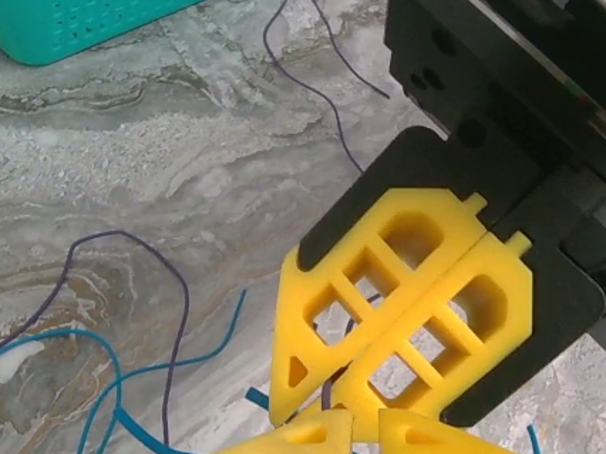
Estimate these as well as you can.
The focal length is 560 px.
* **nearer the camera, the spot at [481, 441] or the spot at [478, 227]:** the spot at [481, 441]
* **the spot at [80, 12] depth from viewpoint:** 32.4 cm
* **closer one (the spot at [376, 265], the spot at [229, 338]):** the spot at [376, 265]
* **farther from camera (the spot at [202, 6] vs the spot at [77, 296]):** the spot at [202, 6]
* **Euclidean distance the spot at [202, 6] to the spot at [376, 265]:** 35.5 cm
